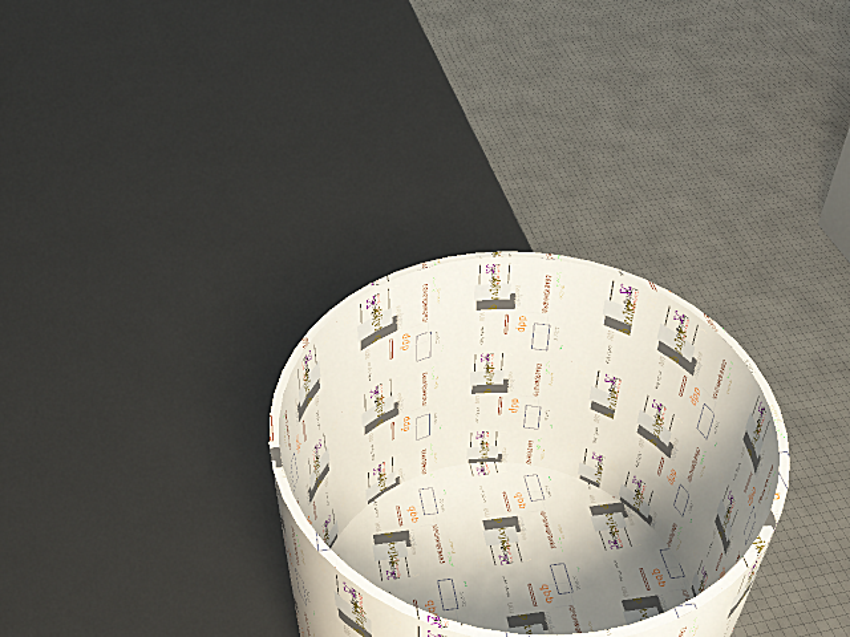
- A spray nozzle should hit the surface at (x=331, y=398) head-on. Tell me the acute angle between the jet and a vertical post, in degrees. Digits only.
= 89
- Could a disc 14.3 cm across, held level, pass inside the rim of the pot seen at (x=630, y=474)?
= Yes.
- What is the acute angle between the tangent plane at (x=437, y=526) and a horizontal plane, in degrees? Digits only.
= 0
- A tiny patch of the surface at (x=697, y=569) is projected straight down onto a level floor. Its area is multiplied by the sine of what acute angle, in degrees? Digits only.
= 1
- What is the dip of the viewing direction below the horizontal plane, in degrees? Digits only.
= 43
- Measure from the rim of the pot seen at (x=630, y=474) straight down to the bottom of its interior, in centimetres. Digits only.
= 16.6
